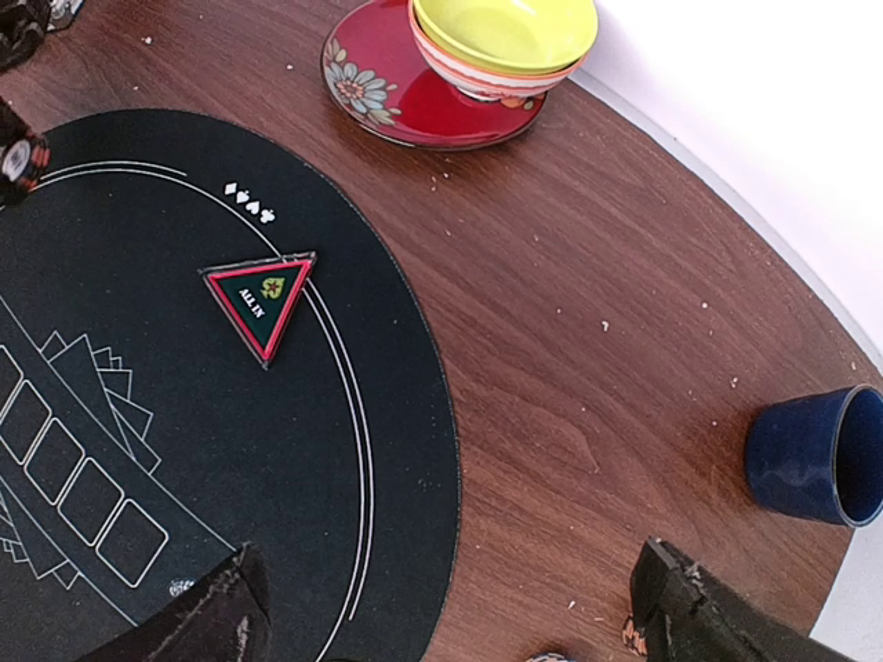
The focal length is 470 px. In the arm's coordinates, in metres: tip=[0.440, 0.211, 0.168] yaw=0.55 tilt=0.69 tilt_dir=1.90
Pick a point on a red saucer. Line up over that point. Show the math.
Red saucer: pixel (381, 82)
Spot straight below the gripper: (406, 504)
Error right in the image ≈ -0.022 m
Error up in the image ≈ 0.265 m
Image right, in the arm's axes = (cos(yaw), sin(yaw)) = (cos(0.55), sin(0.55)) = (0.853, 0.523)
Image up, in the arm's axes = (-sin(yaw), cos(yaw)) = (-0.523, 0.853)
Move = error right · image right + error up · image up = -0.022 · (0.853, 0.523) + 0.265 · (-0.523, 0.853) = (-0.157, 0.215) m
New position = tip + move = (0.440, 0.211) + (-0.157, 0.215) = (0.283, 0.426) m
Distance to move = √((-0.157)² + 0.215²) = 0.266 m
Lined up to begin with (within 0.02 m)? 0.266 ≥ 0.02, so no
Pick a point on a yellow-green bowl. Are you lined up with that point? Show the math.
Yellow-green bowl: pixel (498, 35)
Spot straight below the gripper: (406, 504)
Error right in the image ≈ 0.051 m
Error up in the image ≈ 0.281 m
Image right, in the arm's axes = (cos(yaw), sin(yaw)) = (cos(0.55), sin(0.55)) = (0.853, 0.523)
Image up, in the arm's axes = (-sin(yaw), cos(yaw)) = (-0.523, 0.853)
Move = error right · image right + error up · image up = 0.051 · (0.853, 0.523) + 0.281 · (-0.523, 0.853) = (-0.103, 0.266) m
New position = tip + move = (0.440, 0.211) + (-0.103, 0.266) = (0.337, 0.477) m
Distance to move = √((-0.103)² + 0.266²) = 0.285 m
Lined up (within 0.02 m)? 0.285 ≥ 0.02, so no
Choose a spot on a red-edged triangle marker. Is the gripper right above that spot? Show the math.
Red-edged triangle marker: pixel (255, 293)
Spot straight below the gripper: (406, 504)
Error right in the image ≈ -0.084 m
Error up in the image ≈ 0.111 m
Image right, in the arm's axes = (cos(yaw), sin(yaw)) = (cos(0.55), sin(0.55)) = (0.853, 0.523)
Image up, in the arm's axes = (-sin(yaw), cos(yaw)) = (-0.523, 0.853)
Move = error right · image right + error up · image up = -0.084 · (0.853, 0.523) + 0.111 · (-0.523, 0.853) = (-0.130, 0.051) m
New position = tip + move = (0.440, 0.211) + (-0.130, 0.051) = (0.310, 0.262) m
Distance to move = √((-0.130)² + 0.051²) = 0.140 m
Lined up (within 0.02 m)? 0.140 ≥ 0.02, so no
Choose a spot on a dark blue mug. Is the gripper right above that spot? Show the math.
Dark blue mug: pixel (814, 448)
Spot straight below the gripper: (406, 504)
Error right in the image ≈ 0.228 m
Error up in the image ≈ 0.012 m
Image right, in the arm's axes = (cos(yaw), sin(yaw)) = (cos(0.55), sin(0.55)) = (0.853, 0.523)
Image up, in the arm's axes = (-sin(yaw), cos(yaw)) = (-0.523, 0.853)
Move = error right · image right + error up · image up = 0.228 · (0.853, 0.523) + 0.012 · (-0.523, 0.853) = (0.188, 0.129) m
New position = tip + move = (0.440, 0.211) + (0.188, 0.129) = (0.628, 0.340) m
Distance to move = √(0.188² + 0.129²) = 0.228 m
Lined up (within 0.02 m)? 0.228 ≥ 0.02, so no
